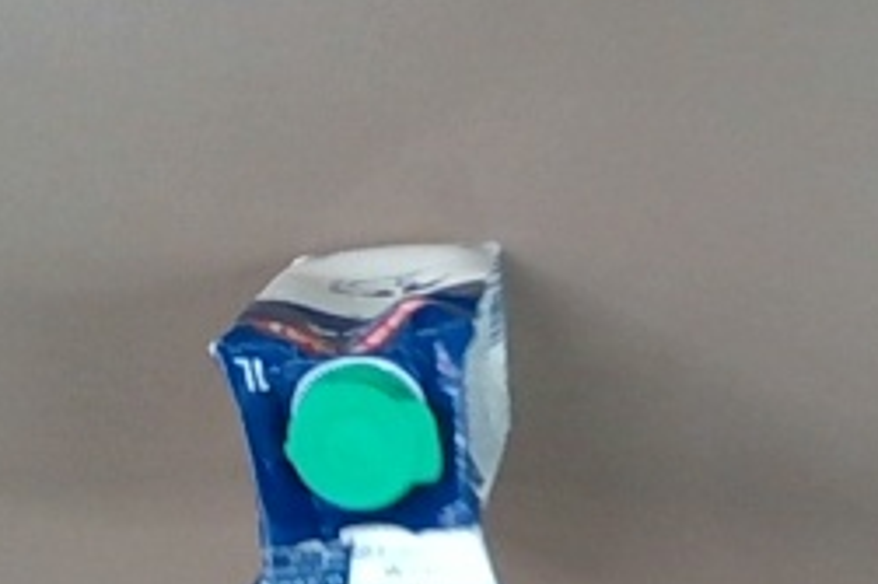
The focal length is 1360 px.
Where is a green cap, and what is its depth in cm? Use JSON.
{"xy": [365, 435], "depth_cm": 30.5}
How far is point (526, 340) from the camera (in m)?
0.495
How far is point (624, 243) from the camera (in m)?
0.486
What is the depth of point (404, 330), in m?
0.325
